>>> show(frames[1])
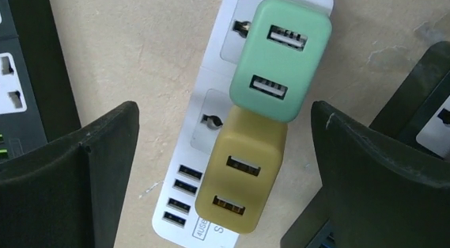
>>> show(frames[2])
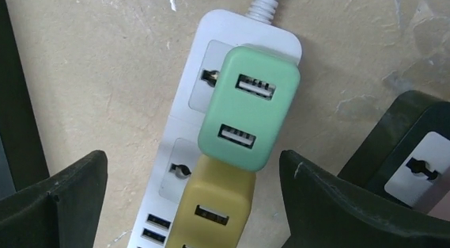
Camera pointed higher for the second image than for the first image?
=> yes
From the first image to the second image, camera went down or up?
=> up
